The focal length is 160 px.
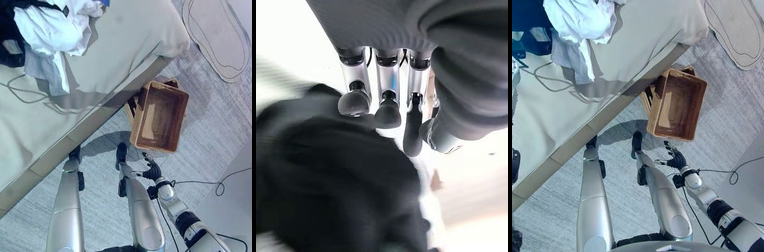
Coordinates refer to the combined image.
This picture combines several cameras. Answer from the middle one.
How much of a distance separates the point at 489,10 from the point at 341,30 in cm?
6.3

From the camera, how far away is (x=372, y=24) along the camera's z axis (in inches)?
2.94

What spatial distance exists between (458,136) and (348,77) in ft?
0.312

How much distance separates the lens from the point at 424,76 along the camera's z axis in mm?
130

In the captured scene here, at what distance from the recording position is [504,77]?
4.4cm

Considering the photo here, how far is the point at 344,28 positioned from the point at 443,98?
2.19 inches

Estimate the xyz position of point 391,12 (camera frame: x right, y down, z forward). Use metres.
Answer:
(0.004, -0.042, 0.064)

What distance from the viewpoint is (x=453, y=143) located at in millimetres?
79

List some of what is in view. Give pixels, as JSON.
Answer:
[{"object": "dark garment", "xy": [333, 183]}]

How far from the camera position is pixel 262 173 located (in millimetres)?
131

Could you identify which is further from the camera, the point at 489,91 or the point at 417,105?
the point at 417,105

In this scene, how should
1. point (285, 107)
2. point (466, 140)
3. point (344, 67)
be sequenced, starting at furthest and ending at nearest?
point (285, 107), point (344, 67), point (466, 140)

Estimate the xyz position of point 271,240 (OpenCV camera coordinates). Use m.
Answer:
(-0.073, 0.077, 0.113)

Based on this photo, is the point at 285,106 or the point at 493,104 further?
the point at 285,106

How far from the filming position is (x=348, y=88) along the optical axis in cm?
13.7

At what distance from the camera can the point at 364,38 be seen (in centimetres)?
8.5

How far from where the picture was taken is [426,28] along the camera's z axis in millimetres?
61

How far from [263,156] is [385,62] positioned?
118 millimetres
